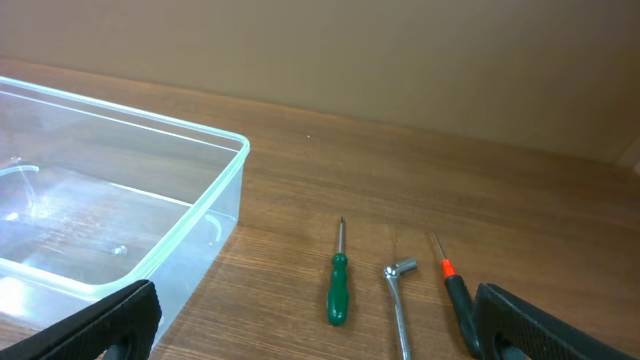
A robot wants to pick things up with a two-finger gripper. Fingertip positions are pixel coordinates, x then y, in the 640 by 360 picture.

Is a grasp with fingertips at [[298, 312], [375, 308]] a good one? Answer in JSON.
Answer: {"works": true}

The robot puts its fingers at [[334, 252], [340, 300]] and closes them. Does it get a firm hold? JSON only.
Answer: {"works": false, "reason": "finger_hits_object"}

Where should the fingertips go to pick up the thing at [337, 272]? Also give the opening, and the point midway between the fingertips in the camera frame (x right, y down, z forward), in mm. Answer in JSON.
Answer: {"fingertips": [[314, 287], [358, 291]], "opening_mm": 40, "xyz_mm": [18, 100, 295]}

